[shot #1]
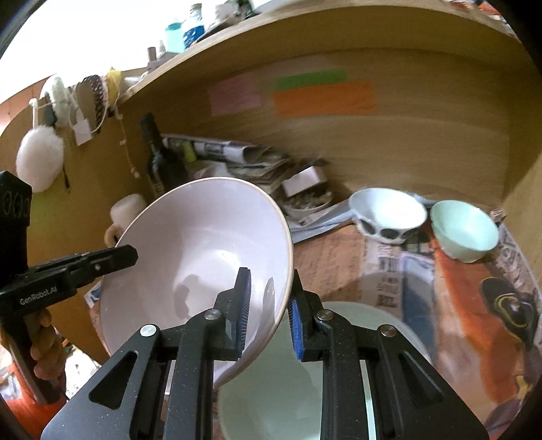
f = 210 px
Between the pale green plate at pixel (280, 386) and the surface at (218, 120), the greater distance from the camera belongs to the surface at (218, 120).
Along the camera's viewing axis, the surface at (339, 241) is 34 centimetres out.
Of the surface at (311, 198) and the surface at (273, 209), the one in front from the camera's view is the surface at (273, 209).
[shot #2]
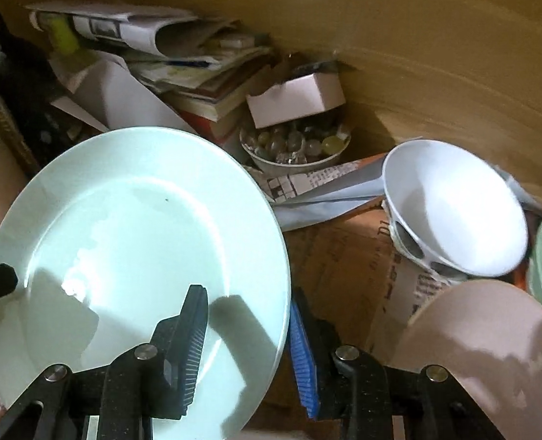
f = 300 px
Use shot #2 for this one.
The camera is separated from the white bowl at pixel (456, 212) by 25 centimetres.
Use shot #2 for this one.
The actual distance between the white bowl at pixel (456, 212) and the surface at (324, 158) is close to 14 centimetres.
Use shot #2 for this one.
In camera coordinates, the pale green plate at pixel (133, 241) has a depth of 15 centimetres.
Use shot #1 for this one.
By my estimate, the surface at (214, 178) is 16 centimetres from the camera.
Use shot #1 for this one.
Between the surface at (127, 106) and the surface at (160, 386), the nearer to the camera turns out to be the surface at (160, 386).
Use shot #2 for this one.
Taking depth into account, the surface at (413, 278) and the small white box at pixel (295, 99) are 18 centimetres apart.
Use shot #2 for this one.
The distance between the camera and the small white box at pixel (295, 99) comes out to 24 centimetres.
